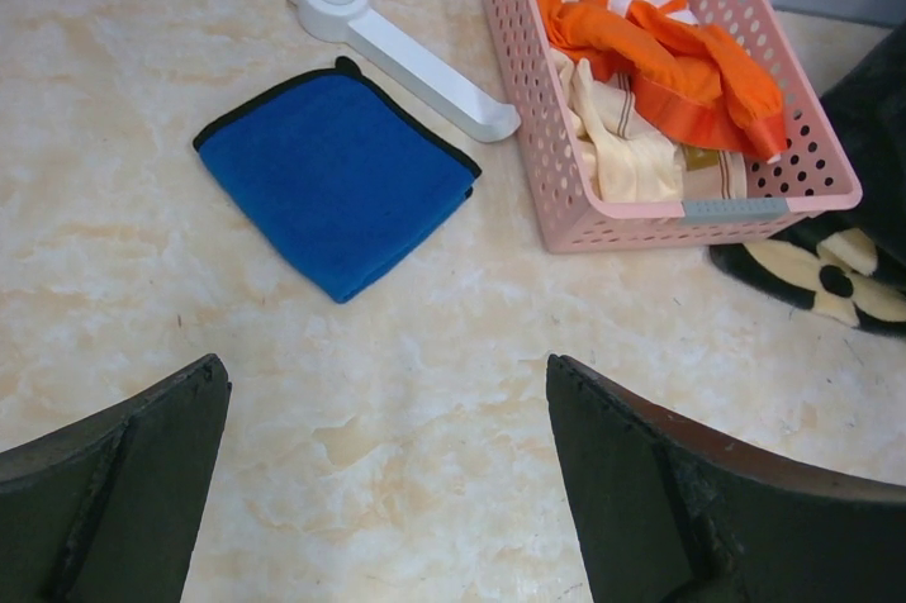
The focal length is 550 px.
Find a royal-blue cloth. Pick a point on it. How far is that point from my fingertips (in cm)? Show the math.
Where the fingertips would meet: pixel (386, 370), depth ~ 14.9 cm
Royal-blue cloth: pixel (335, 171), depth ~ 39.6 cm
Ahead = object depth - fingertip depth = 39.6 - 14.9 = 24.7 cm
Right of the fingertips ~ -3.7 cm
Down from the fingertips ~ -11.1 cm
Total distance = sqrt(ahead**2 + right**2 + down**2) = sqrt(24.7**2 + (-3.7)**2 + (-11.1)**2) = 27.3 cm
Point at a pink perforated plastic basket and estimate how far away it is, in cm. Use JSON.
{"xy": [738, 217], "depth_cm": 35.5}
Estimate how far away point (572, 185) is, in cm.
35.8
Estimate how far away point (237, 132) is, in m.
0.390
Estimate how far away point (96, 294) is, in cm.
35.6
